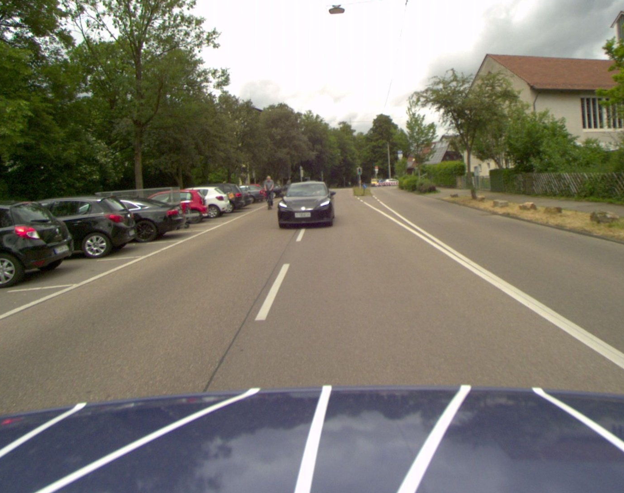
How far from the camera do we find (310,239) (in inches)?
457

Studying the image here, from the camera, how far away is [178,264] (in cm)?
905

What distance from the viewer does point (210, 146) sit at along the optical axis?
32909mm

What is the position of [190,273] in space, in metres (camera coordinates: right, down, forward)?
(-2.30, 0.46, 8.11)

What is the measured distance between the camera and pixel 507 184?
80.8 ft

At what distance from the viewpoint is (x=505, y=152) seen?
22.8m

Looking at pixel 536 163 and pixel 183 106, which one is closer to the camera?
pixel 536 163

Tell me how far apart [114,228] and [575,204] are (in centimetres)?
1647

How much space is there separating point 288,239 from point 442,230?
4.74 m

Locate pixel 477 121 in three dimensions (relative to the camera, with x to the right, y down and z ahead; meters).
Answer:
(8.18, -6.12, 19.19)

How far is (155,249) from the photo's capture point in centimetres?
1160

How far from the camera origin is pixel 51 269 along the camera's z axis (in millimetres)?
7708

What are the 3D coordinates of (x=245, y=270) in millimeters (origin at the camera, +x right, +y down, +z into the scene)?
(-1257, 402, 8081)

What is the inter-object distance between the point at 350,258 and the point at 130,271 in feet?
14.7

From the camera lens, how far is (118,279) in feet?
26.3

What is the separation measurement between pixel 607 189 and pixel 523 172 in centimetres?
815

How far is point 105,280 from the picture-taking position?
7.98 m

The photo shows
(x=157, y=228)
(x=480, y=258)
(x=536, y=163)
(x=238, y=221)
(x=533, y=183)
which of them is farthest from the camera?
(x=533, y=183)

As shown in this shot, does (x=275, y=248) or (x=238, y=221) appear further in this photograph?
(x=238, y=221)

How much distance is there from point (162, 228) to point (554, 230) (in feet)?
36.1

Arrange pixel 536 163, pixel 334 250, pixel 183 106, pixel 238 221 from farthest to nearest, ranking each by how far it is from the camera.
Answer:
pixel 183 106, pixel 536 163, pixel 238 221, pixel 334 250

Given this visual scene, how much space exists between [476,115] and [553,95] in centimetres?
2798

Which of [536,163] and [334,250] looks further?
[536,163]
